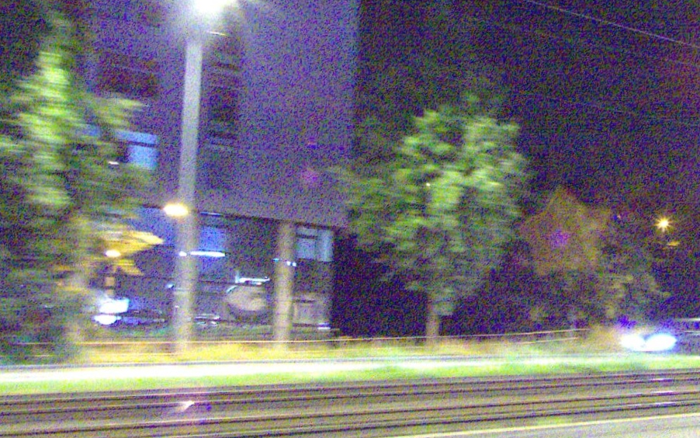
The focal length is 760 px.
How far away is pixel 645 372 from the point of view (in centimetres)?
1539

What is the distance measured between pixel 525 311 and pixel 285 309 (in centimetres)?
1286

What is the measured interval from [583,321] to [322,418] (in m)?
35.3

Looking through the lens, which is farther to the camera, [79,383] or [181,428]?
[79,383]

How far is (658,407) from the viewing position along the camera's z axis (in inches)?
398

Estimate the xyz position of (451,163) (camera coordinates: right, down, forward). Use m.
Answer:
(3.98, -2.07, 30.06)

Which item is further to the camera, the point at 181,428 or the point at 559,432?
the point at 559,432

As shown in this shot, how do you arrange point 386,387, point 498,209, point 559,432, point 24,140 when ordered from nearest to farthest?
point 559,432 → point 386,387 → point 24,140 → point 498,209

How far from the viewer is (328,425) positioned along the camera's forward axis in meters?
8.30

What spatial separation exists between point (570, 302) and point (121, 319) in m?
23.5

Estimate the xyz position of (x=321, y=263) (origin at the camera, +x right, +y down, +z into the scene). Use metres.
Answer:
(-1.50, 2.36, 41.61)

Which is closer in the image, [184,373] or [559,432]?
[559,432]

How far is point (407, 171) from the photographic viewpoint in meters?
29.4

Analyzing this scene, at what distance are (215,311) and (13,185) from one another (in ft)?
49.9

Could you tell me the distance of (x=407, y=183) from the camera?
2919cm

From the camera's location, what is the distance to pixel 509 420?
8.97 metres

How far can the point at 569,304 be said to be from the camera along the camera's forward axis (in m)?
41.5

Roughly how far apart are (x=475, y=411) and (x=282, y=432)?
2562mm

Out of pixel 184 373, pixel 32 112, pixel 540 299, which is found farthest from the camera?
pixel 540 299

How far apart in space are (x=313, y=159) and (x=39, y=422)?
3347 centimetres

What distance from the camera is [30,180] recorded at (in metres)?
23.4

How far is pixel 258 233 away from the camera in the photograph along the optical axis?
4048cm

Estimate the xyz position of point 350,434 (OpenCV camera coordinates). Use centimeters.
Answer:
(0, 203, 737)
